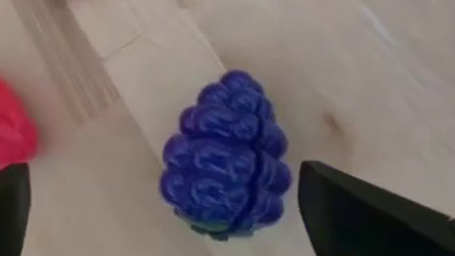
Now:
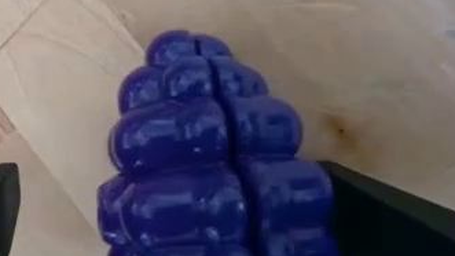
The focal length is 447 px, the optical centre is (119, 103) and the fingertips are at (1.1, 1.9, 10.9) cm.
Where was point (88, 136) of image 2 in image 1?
[169, 108]
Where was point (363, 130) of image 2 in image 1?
[347, 125]
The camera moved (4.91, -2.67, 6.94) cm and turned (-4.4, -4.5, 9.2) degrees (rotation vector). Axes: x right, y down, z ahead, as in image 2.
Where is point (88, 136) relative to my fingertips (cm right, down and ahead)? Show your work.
Match in image 1: (169, 108)
Lens distortion: small
Without the rotation = (169, 108) rotated by (4.4, 4.5, -9.2) degrees = (202, 63)
Shift in x = 202 - 88 = 114 px
Pixels from centre = 202 - 119 = 83 px
Depth = (focal length × move right - pixels from centre × move ahead) / shift = (447 × 4.91 - 83 × 6.94) / 114 = (2194.77 - 576.02) / 114 = 1618.75 / 114 = 14.2 cm
Right of the camera = (x - centre x) × depth / focal length = (88 - 119) × 14.2 / 447 = -1.0 cm
Down from the camera = (y - centre y) × depth / focal length = (136 - 103) × 14.2 / 447 = 1.0 cm
Offset = (right, down, depth) - fingertips = (-1.0, 1.0, 14.2) - (1.1, 1.9, 10.9) = (-2.1, -0.9, 3.3) cm
Would the fingertips close on that exact spot? no
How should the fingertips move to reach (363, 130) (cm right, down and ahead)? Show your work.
Match in image 1: (347, 125)
Lens distortion: small
Without the rotation = (347, 125) rotated by (4.4, 4.5, -9.2) degrees = (391, 50)
Shift in y = 50 - 130 = -80 px
Pixels from centre = 50 - 103 = -53 px
Depth = (focal length × move down - pixels from centre × move ahead) / shift = (447 × (-2.67) - (-53) × 6.94) / (-80) = (-1193.49 - (-367.82)) / (-80) = -825.67 / (-80) = 10.3 cm
Right of the camera = (x - centre x) × depth / focal length = (363 - 119) × 10.3 / 447 = 5.6 cm
Down from the camera = (y - centre y) × depth / focal length = (130 - 103) × 10.3 / 447 = 0.6 cm
Offset = (right, down, depth) - fingertips = (5.6, 0.6, 10.3) - (1.1, 1.9, 10.9) = (4.5, -1.3, -0.6) cm
Would the fingertips close on that exact spot? maybe
